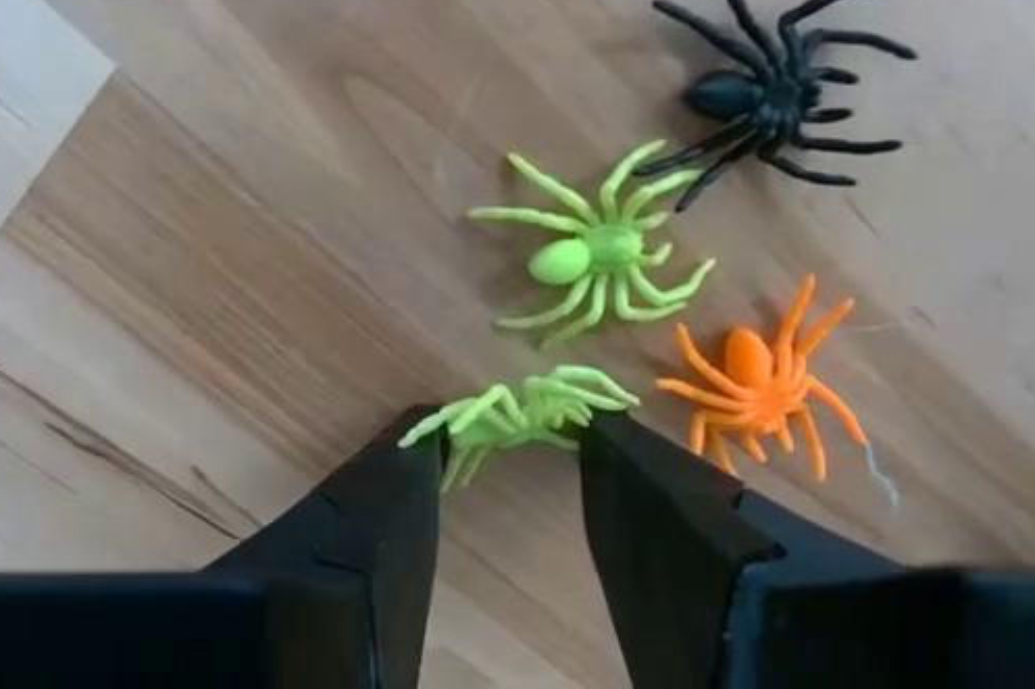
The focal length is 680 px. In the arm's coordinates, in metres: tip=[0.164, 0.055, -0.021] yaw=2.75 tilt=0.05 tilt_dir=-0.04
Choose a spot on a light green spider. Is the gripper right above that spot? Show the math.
Light green spider: at (517, 409)
Where the gripper would land: (518, 429)
Offset right in the image ≈ 0.000 m
Offset up in the image ≈ 0.009 m
Image right, in the arm's axes = (cos(yaw), sin(yaw)) = (cos(2.75), sin(2.75)) = (-0.924, 0.382)
Image up, in the arm's axes = (-sin(yaw), cos(yaw)) = (-0.382, -0.924)
Move = offset right × image right + offset up × image up = 0.000 × (-0.924, 0.382) + 0.009 × (-0.382, -0.924) = (-0.003, -0.008) m
Goal = tip + move = (0.164, 0.055) + (-0.003, -0.008) = (0.161, 0.047) m
Distance to move = √((-0.003)² + (-0.008)²) = 0.009 m
Lined up (within 0.02 m)? 0.009 < 0.02, so yes
